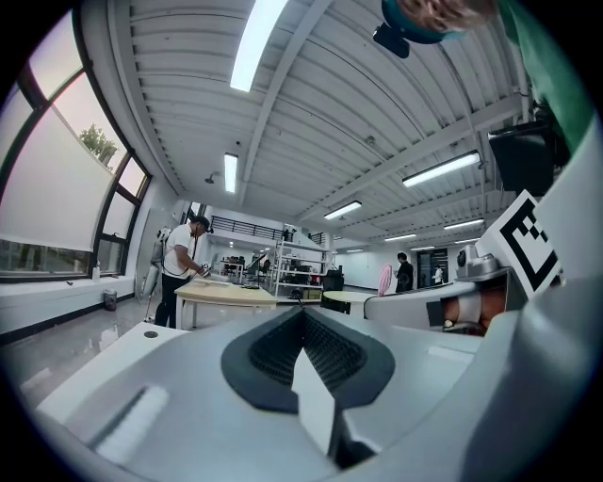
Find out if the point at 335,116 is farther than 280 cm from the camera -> no
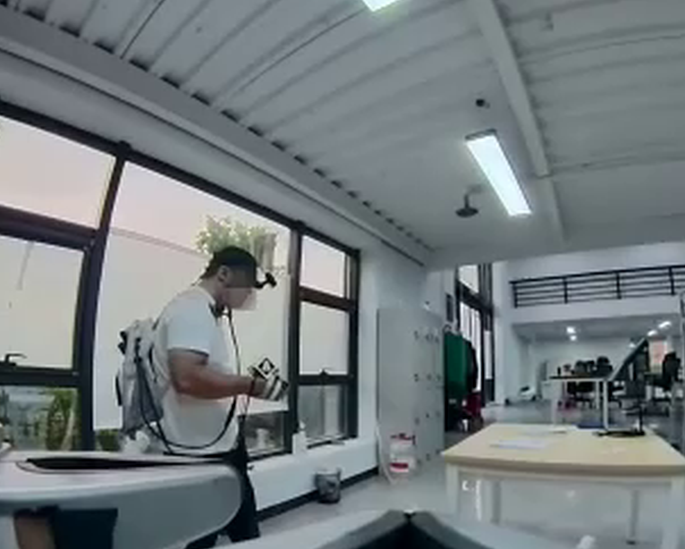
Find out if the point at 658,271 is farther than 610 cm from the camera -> no
